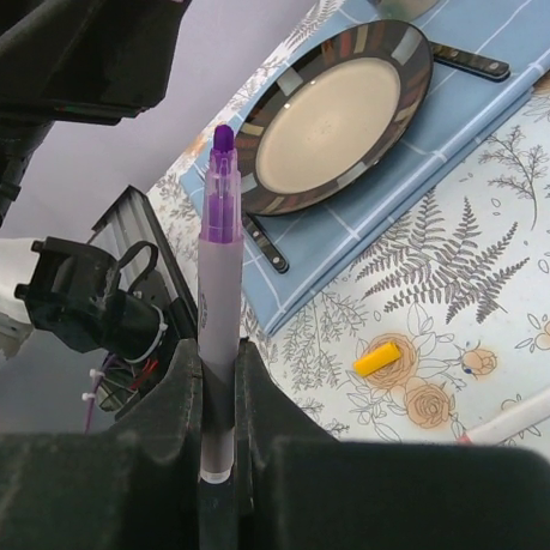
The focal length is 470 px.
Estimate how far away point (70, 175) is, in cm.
68.8
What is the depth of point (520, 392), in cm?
25.4
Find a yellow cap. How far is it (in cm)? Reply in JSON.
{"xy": [382, 356], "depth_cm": 31.1}
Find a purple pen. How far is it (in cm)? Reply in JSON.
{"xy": [219, 257], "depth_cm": 11.1}
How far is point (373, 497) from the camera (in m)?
0.032
